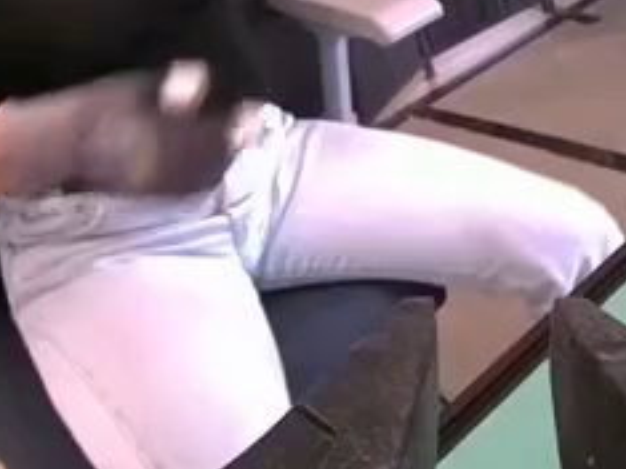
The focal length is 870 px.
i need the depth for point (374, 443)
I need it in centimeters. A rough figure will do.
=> Somewhere near 7 centimeters.
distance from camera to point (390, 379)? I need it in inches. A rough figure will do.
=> Estimated at 3 inches.
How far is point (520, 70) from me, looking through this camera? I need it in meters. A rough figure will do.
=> Around 2.38 meters.
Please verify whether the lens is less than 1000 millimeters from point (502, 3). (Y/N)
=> N.
